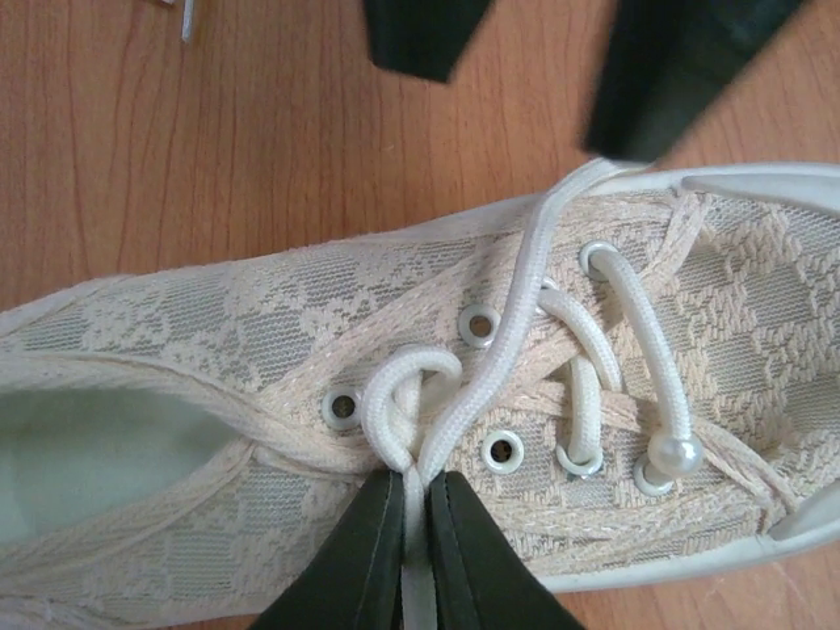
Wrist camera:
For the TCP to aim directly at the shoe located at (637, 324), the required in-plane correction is 0.043 m right and 0.028 m up.
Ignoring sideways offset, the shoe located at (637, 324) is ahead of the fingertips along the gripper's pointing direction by 0.019 m.
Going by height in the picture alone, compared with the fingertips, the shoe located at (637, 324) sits higher.
